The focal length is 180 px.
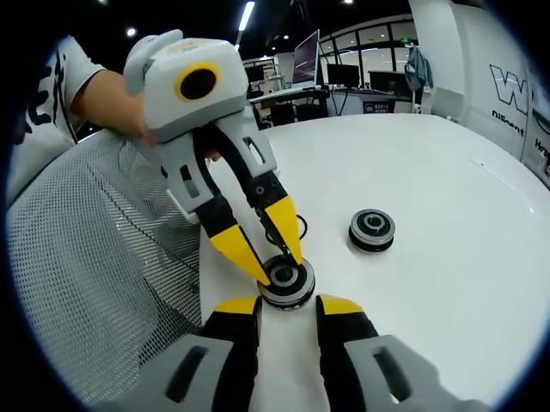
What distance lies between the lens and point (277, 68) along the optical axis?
154.70 inches

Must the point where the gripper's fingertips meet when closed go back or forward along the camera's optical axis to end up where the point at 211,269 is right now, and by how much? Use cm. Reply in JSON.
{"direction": "forward", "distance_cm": 3.3}

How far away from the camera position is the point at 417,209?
0.557 feet

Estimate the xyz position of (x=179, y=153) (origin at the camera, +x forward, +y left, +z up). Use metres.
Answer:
(0.102, 0.069, 0.038)

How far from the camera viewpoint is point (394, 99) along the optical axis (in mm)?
1555

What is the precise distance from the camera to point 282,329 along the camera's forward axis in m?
0.11

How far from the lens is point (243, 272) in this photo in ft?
0.50

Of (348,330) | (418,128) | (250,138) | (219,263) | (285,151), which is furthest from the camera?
(418,128)

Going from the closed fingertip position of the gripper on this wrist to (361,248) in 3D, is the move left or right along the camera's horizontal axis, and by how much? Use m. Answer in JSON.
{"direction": "right", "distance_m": 0.063}

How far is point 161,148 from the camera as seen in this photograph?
0.313ft

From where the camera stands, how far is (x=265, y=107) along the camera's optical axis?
3579mm

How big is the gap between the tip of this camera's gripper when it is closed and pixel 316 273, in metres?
0.03

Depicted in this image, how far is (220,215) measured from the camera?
11.2 cm

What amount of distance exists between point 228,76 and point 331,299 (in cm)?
14.5

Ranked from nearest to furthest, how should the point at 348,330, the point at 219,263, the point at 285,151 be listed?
1. the point at 348,330
2. the point at 219,263
3. the point at 285,151

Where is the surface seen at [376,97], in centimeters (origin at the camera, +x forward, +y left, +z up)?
(157.0, -106.7, 129.6)

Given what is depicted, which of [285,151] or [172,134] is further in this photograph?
[285,151]

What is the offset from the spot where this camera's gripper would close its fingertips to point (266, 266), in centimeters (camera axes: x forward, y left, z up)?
(0.7, 1.6, 2.0)

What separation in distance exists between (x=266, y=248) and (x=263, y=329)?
0.08 metres

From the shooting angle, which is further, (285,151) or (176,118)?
(285,151)

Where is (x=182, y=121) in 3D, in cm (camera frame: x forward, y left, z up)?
(8.5, 5.9, 5.3)

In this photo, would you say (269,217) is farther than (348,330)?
Yes

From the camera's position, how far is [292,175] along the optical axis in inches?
10.66

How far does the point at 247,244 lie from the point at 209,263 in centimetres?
7.9

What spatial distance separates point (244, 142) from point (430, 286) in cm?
18.6

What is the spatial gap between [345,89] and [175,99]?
100.13 inches
